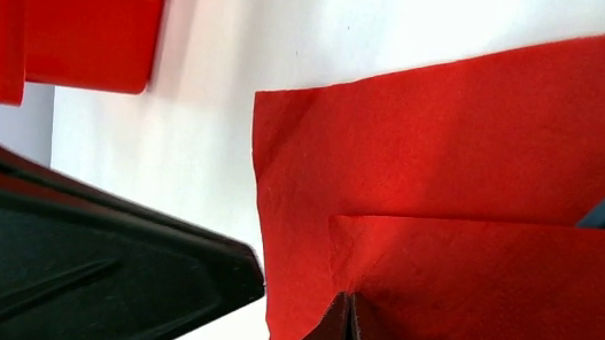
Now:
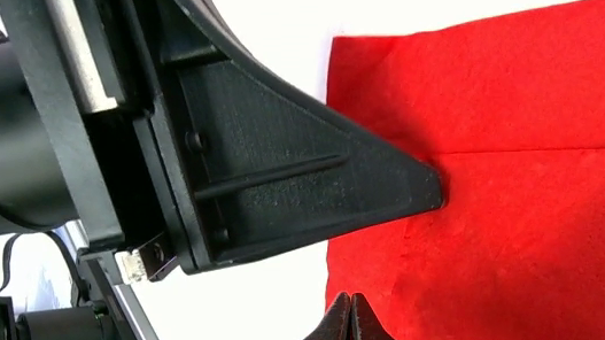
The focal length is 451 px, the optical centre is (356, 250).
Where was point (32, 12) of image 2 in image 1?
out of view
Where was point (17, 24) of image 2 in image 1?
out of view
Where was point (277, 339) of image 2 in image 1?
out of view
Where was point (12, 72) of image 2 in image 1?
out of view
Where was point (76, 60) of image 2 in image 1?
out of view
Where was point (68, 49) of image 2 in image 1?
out of view
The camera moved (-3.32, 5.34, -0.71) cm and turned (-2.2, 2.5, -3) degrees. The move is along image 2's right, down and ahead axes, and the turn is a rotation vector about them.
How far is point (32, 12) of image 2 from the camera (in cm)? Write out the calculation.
Match in image 1: out of view, so can't triangulate
Depth by eye ≈ 10.5 cm
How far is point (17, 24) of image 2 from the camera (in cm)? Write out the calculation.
Match in image 1: out of view, so can't triangulate
Depth by eye ≈ 10.5 cm
